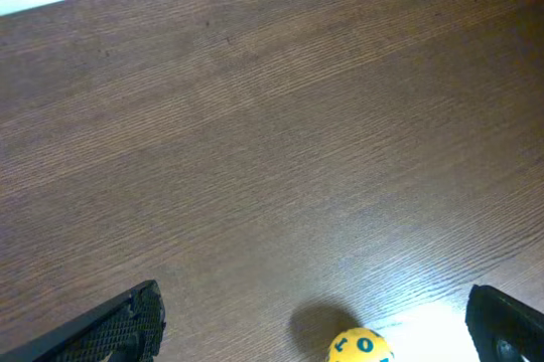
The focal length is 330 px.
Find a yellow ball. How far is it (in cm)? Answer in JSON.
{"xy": [359, 346], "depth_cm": 29.9}
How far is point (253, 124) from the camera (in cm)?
32.8
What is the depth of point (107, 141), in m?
0.30
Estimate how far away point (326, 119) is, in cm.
34.4
